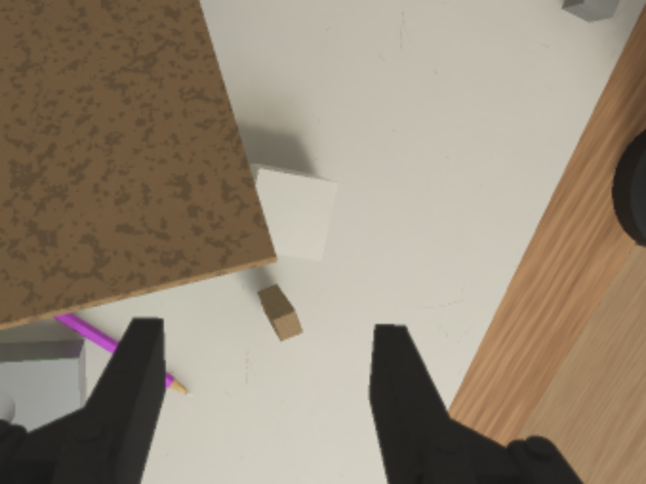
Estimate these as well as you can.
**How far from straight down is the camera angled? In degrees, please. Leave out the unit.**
19

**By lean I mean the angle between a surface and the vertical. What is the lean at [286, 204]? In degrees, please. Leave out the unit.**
90

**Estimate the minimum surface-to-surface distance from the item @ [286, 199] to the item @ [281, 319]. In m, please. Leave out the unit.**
0.03

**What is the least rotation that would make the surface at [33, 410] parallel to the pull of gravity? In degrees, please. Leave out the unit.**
90

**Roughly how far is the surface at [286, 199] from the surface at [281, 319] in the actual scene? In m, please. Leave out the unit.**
0.06

